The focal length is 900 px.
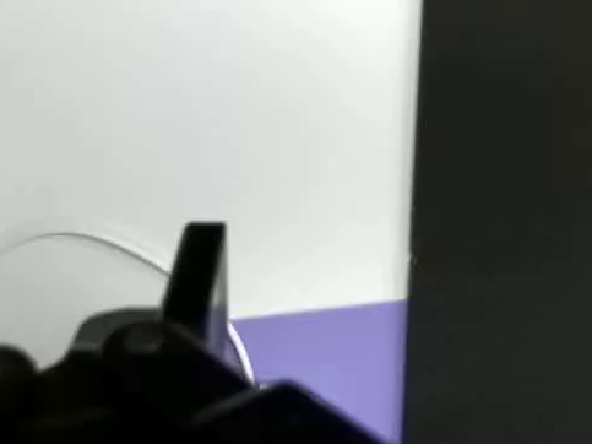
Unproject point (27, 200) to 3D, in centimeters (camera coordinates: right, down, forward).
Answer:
(-20.0, -1.7, 67.1)

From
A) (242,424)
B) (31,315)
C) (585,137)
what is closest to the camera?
(242,424)

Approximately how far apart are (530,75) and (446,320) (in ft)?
0.710

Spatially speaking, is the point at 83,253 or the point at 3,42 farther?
the point at 83,253

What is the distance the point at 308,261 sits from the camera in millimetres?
706

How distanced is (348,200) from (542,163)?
14.7 cm

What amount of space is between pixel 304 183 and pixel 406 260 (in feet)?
0.349

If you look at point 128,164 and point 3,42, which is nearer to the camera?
point 3,42

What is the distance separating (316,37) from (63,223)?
0.240 meters

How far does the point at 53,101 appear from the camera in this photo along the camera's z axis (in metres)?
0.633

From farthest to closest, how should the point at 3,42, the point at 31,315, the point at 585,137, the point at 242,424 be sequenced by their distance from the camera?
the point at 31,315
the point at 585,137
the point at 3,42
the point at 242,424

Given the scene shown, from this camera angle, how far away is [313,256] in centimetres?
70.4

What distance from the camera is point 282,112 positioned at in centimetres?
64.2

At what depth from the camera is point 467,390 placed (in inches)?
30.51

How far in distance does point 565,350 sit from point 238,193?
308 millimetres

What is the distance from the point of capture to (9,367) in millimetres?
110

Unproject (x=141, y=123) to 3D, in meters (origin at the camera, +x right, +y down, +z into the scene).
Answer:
(-0.111, -0.071, 0.643)

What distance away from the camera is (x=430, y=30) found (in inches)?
24.20

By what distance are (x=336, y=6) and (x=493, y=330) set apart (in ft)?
1.002

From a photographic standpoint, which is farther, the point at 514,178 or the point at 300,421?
the point at 514,178

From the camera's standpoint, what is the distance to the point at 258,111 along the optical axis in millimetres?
641

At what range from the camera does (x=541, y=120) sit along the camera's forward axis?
651 millimetres

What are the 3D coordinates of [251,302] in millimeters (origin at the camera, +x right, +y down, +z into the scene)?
(-35, 63, 724)
